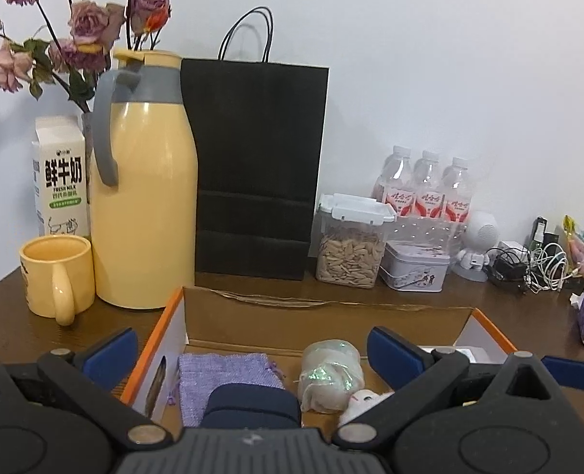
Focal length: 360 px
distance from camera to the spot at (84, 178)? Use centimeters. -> about 45.9 cm
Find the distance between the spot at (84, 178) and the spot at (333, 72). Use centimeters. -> about 44.6 cm
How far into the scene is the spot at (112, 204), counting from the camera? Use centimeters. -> about 36.6 cm
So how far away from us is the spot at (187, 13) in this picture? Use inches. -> about 20.7 in
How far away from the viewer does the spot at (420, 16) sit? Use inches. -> about 21.9 in
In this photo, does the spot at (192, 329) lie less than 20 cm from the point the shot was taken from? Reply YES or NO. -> NO
